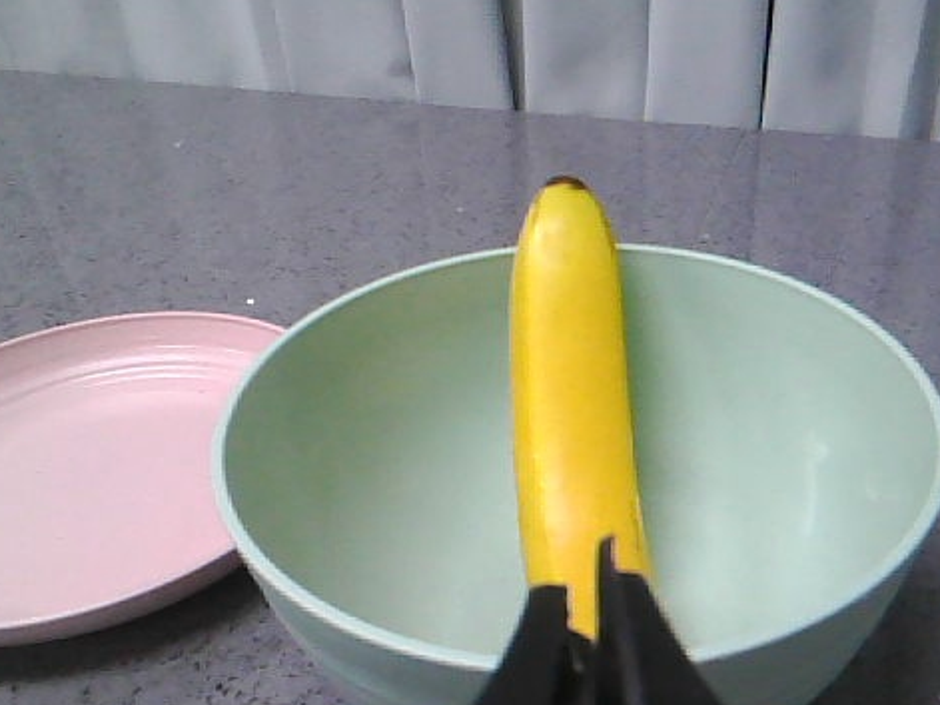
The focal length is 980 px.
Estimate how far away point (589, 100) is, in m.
0.80
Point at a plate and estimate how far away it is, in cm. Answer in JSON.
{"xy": [80, 520], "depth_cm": 38.2}
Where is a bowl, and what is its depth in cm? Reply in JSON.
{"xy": [793, 438], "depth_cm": 33.9}
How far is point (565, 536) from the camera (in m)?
0.29
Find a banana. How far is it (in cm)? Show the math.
Pixel: (571, 408)
Edge pixels: (514, 414), (629, 402)
Apparent span = sqrt((629 - 514)^2 + (414 - 402)^2) = 116 px
Actual span: about 3.8 cm
Distance from the camera = focal length * actual span / apparent span = 980 * 3.8 / 116 = 32.1 cm
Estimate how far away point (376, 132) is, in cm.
77.5
